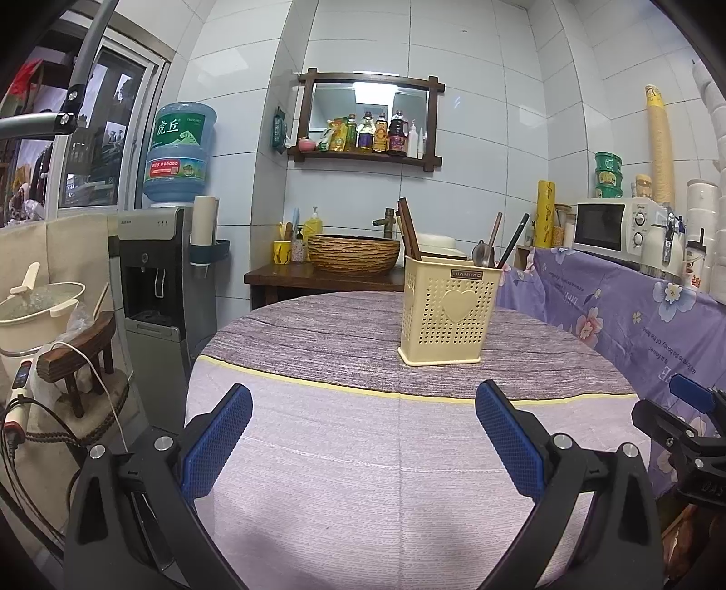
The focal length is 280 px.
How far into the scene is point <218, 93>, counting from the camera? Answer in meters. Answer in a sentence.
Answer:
The estimated depth of point <218, 93> from the camera is 0.824 m.
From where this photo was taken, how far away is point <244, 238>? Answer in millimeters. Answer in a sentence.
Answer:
From where the picture was taken, point <244, 238> is about 1013 mm away.
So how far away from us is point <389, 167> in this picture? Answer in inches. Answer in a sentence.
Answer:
Looking through the camera, point <389, 167> is about 51.3 in away.
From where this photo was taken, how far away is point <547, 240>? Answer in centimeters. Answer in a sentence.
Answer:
From the lens, point <547, 240> is about 115.8 cm away.
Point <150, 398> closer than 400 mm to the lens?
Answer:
no
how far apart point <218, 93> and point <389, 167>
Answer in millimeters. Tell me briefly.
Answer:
Straight-line distance, point <218, 93> to point <389, 167>: 930 mm.
